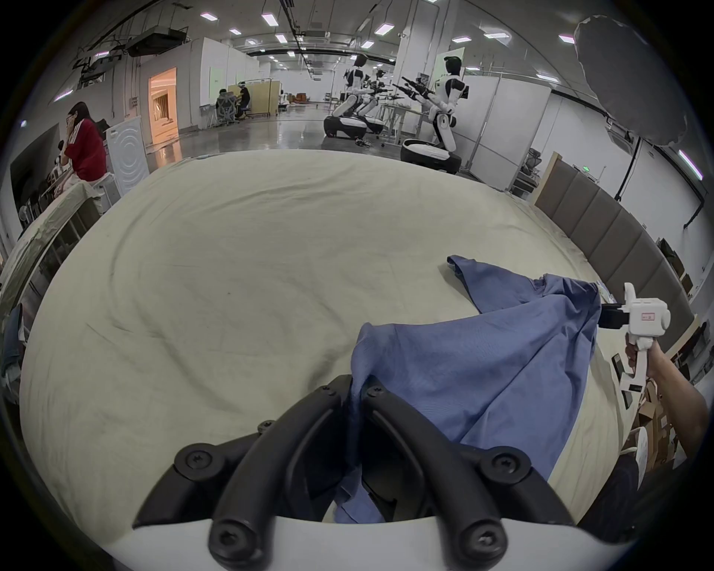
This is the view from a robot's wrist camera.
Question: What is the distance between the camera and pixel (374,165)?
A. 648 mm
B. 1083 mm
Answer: A

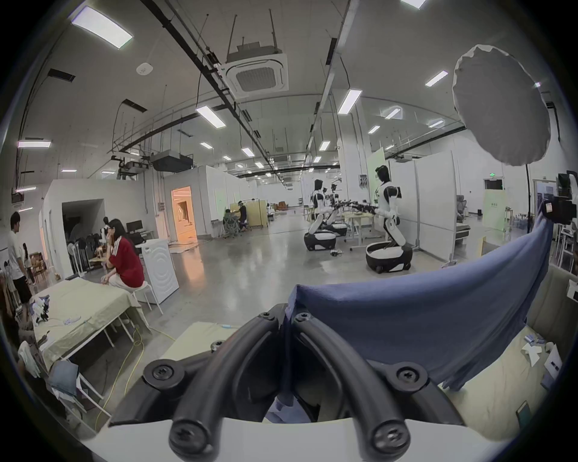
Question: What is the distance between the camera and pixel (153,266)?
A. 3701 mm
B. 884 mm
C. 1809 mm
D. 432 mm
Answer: C

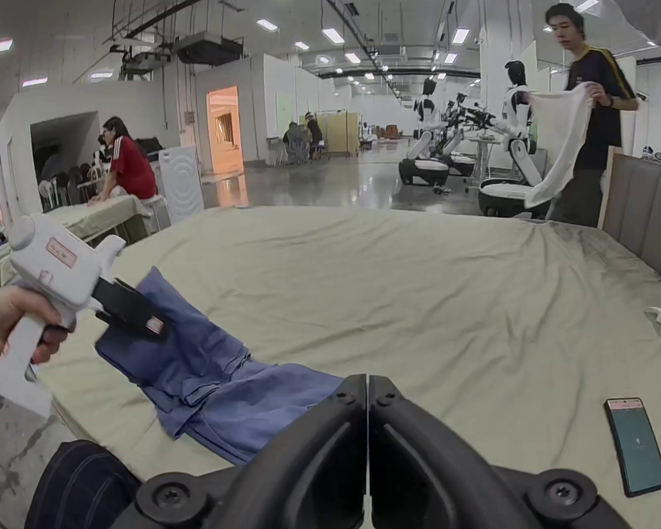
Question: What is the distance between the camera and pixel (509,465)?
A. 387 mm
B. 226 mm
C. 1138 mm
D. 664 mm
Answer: B

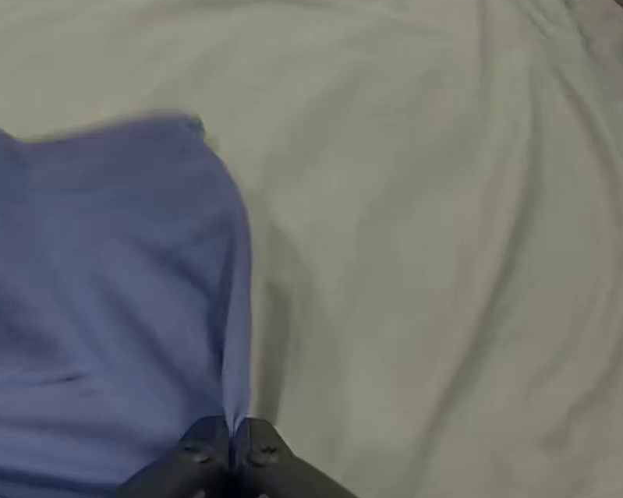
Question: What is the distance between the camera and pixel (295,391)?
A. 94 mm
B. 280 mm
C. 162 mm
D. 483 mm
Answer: C

